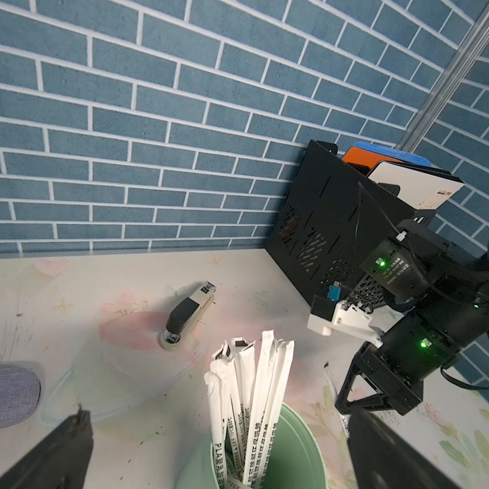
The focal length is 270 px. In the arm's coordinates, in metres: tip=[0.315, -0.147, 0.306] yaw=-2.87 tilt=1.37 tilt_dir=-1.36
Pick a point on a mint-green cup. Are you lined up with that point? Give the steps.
Mint-green cup: pixel (296, 465)
Where the gripper would land if it went straight down: below the picture
Error right in the picture ≈ 0.123 m
Error up in the picture ≈ 0.042 m
Picture right, in the arm's axes = (cos(yaw), sin(yaw)) = (cos(-2.87), sin(-2.87)) = (-0.963, -0.268)
Picture up, in the arm's axes = (-sin(yaw), cos(yaw)) = (0.268, -0.963)
Move = error right × picture right + error up × picture up = 0.123 × (-0.963, -0.268) + 0.042 × (0.268, -0.963) = (-0.107, -0.073) m
New position = tip + move = (0.315, -0.147) + (-0.107, -0.073) = (0.208, -0.220) m
Distance to move = √((-0.107)² + (-0.073)²) = 0.130 m
Lined up (within 0.02 m)? 0.130 ≥ 0.02, so no
